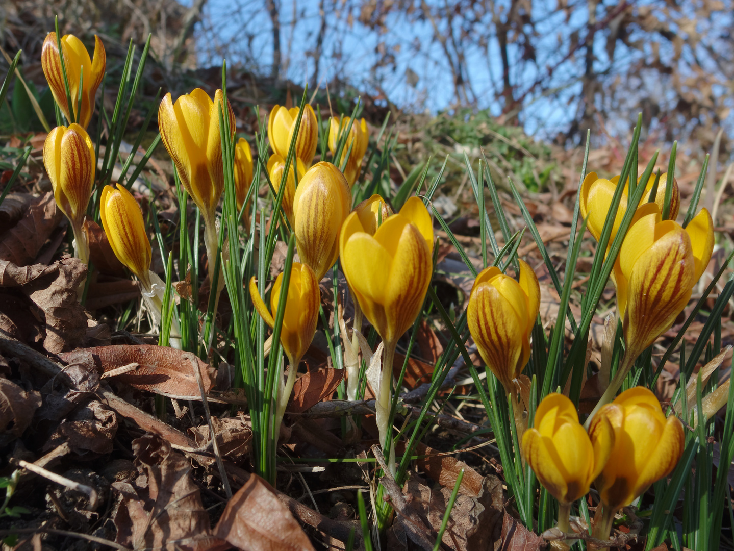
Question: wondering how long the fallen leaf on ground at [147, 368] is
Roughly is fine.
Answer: 2 in

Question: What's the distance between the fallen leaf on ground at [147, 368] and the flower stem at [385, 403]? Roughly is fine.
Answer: 3 in

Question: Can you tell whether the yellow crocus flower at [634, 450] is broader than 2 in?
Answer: no

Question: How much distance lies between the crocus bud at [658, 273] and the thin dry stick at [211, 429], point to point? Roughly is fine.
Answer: 5 in

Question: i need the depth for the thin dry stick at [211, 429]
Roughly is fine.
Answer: 7 in

